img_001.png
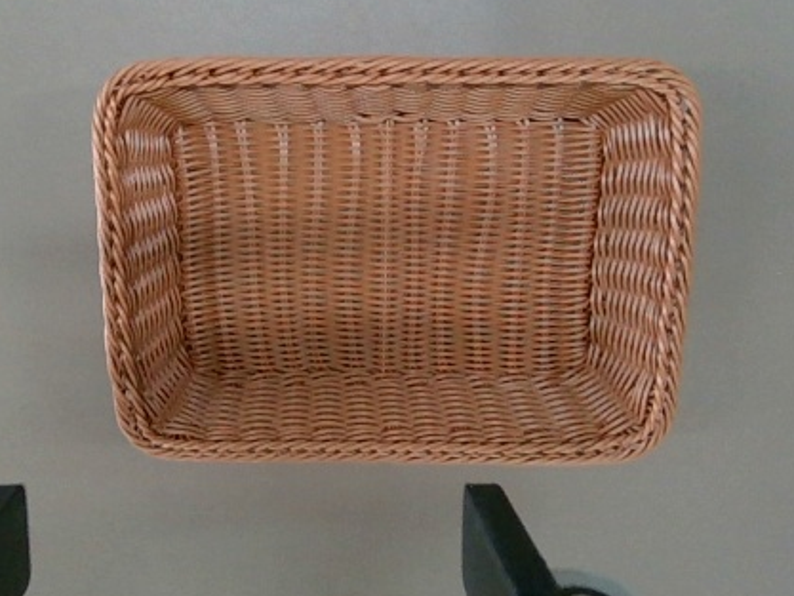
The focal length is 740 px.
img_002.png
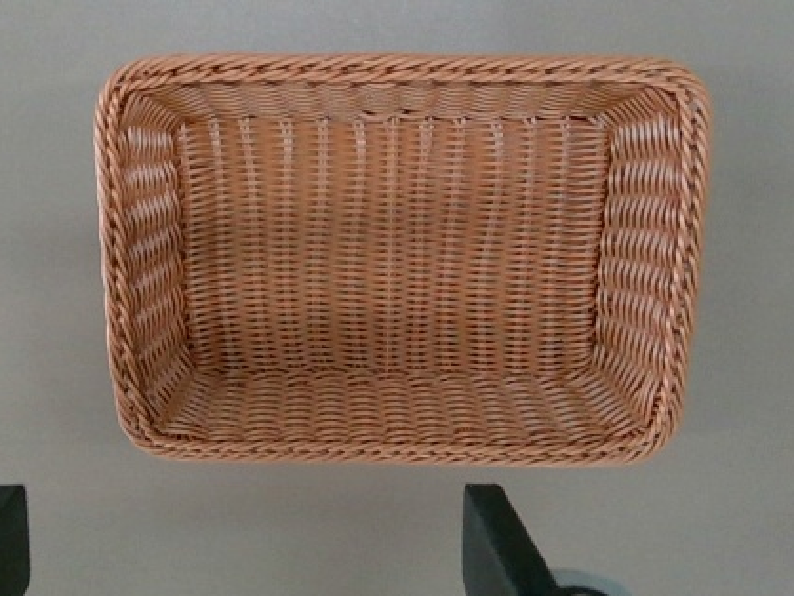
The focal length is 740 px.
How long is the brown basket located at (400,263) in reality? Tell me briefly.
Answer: My estimate is 339 mm.
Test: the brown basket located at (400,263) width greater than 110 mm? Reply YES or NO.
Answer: YES
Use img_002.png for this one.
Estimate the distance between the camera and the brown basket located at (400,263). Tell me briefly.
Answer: 482 mm or so.
